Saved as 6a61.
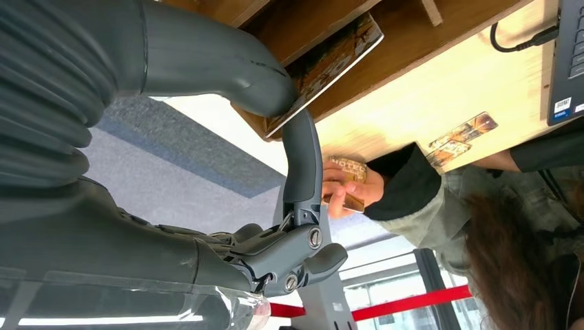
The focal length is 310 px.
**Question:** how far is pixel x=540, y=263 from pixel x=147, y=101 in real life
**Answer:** 144.8 cm

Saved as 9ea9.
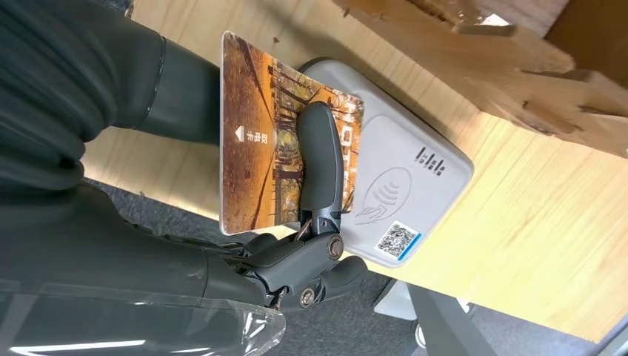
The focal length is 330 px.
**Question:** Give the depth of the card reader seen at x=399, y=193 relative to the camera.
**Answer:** 21.6 cm

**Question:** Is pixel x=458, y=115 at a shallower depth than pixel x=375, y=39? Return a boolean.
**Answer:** False

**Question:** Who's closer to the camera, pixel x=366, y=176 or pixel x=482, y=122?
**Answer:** Pixel x=366, y=176

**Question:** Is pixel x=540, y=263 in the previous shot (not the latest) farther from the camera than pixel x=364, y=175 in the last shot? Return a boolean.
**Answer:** True

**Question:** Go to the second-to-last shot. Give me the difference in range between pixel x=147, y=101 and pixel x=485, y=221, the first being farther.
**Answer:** 74.3 cm

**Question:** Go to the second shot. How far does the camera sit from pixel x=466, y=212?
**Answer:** 27.2 cm

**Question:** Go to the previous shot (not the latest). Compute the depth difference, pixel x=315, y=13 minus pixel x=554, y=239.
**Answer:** -43.4 cm

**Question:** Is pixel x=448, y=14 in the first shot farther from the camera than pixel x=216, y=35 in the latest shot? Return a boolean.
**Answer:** False

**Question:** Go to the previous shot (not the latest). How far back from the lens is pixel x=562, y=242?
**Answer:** 58.1 cm

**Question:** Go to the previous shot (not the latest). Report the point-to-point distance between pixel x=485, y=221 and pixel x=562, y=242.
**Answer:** 13.0 cm

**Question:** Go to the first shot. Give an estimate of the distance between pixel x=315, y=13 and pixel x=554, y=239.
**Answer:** 69.7 cm

